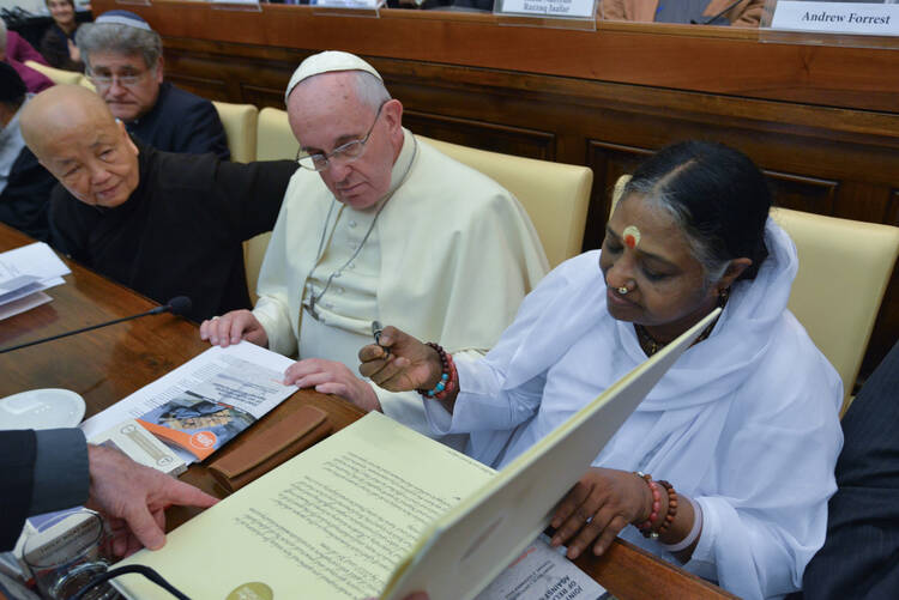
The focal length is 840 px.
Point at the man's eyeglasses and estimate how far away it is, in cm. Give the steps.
Pixel: (338, 151)
Opposite edges: (303, 168), (386, 102)
Apparent size = √((386 − 303)² + (168 − 102)²) = 106 px
True size ≈ 16.0 cm
Depth = focal length × true size / apparent size = 840 × 16.0 / 106 = 126.8 cm
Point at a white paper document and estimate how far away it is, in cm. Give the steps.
Pixel: (207, 382)
Opposite edges: (80, 425), (291, 363)
Apparent size = √((291 − 80)² + (425 − 363)²) = 220 px
True size ≈ 27.9 cm
Depth = focal length × true size / apparent size = 840 × 27.9 / 220 = 106.5 cm
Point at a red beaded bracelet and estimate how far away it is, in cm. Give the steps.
Pixel: (657, 507)
Opposite edges: (656, 538), (659, 479)
Apparent size = √((659 − 656)² + (538 − 479)²) = 59 px
True size ≈ 6.4 cm
Depth = focal length × true size / apparent size = 840 × 6.4 / 59 = 91.1 cm
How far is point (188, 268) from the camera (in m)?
1.608
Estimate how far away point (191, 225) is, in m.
1.593
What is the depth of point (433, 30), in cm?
172.5
